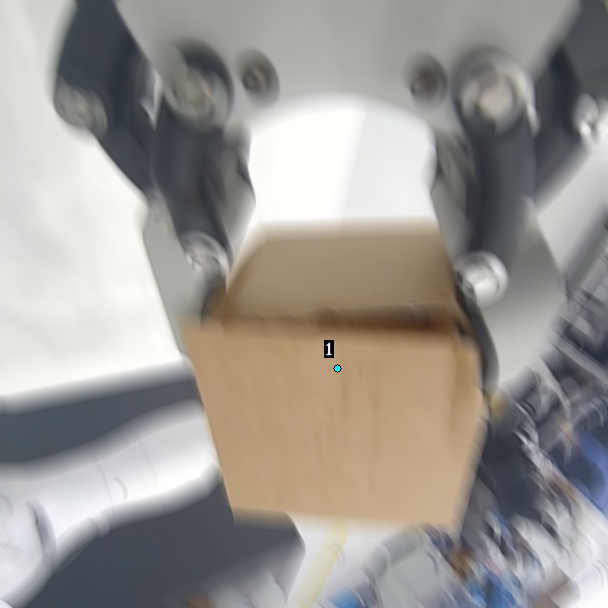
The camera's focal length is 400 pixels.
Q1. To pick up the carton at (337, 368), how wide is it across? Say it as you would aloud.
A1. Eight centimetres

